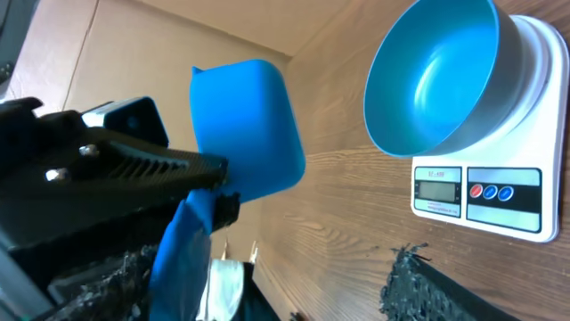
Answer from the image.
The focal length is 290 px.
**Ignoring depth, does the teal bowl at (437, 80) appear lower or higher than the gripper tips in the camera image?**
The teal bowl at (437, 80) is higher in the camera image.

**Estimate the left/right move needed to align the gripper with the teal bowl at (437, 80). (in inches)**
Looks like 7.2 in right.

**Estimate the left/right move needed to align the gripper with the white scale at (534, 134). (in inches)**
Looks like 8.6 in right.

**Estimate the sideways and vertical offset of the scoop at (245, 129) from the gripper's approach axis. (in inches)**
It's 0.7 in left and 1.1 in up in the gripper's frame.

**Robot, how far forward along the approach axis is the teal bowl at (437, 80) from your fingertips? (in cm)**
27.8 cm or so.

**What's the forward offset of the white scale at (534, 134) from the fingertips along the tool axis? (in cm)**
Something like 16.5 cm.

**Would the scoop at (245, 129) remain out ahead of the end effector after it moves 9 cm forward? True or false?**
False.

